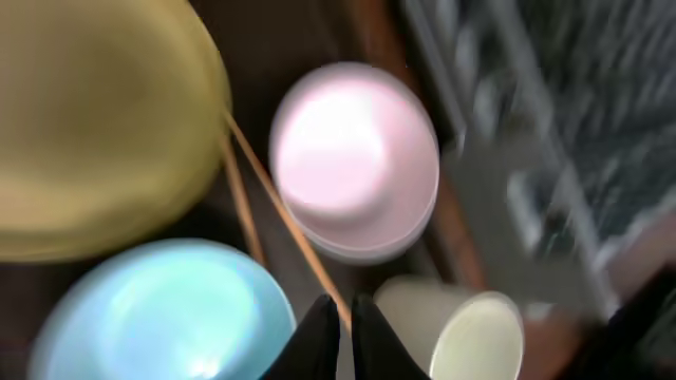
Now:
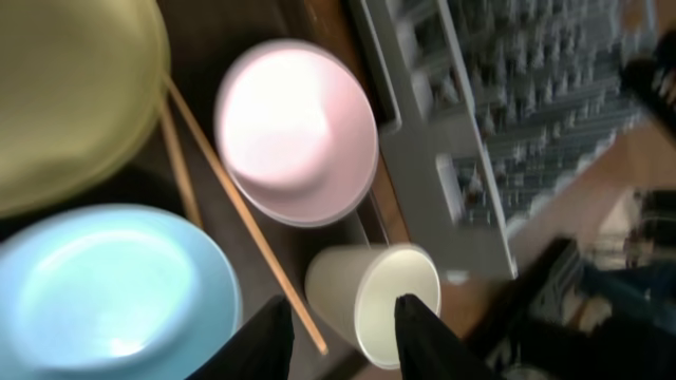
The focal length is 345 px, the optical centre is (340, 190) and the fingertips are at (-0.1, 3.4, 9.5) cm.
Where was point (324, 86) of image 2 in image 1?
[381, 110]
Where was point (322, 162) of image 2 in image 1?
[381, 190]
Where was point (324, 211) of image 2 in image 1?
[385, 240]
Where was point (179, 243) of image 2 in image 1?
[241, 279]
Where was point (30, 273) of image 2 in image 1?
[108, 310]
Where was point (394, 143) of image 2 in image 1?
[459, 165]
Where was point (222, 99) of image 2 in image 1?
[278, 130]
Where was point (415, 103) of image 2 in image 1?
[479, 122]
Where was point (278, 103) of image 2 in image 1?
[334, 131]
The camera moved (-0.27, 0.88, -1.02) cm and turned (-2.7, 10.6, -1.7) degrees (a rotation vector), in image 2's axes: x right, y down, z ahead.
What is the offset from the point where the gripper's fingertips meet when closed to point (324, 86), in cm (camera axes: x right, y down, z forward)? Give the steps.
Same point in image 1: (381, 110)
Lens distortion: small
With the camera's turn undone = (381, 110) rotated by (2.7, -10.6, 1.7) degrees = (320, 93)
Parallax in y = 93 - 86 = 7 px, too small to triangulate
Depth by eye ≈ 25.7 cm
Right of the camera = (x - centre x) × depth / focal length = (324 - 340) × 25.7 / 345 = -1.2 cm
Down from the camera = (y - centre y) × depth / focal length = (86 - 190) × 25.7 / 345 = -7.7 cm
From the fingertips = (right, down, depth) - fingertips = (-1.2, -7.7, 25.7) - (-0.1, 3.4, 9.5) = (-1.1, -11.1, 16.2) cm
Between the fingers? no
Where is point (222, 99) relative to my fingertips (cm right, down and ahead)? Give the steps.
Same point in image 1: (278, 130)
Lens distortion: small, but there's too little parallax to triangulate reliably
Depth by eye ≈ 19.9 cm
Right of the camera = (x - centre x) × depth / focal length = (222 - 340) × 19.9 / 345 = -6.8 cm
Down from the camera = (y - centre y) × depth / focal length = (99 - 190) × 19.9 / 345 = -5.2 cm
From the fingertips = (right, down, depth) - fingertips = (-6.8, -5.2, 19.9) - (-0.1, 3.4, 9.5) = (-6.7, -8.6, 10.4) cm
Between the fingers? no
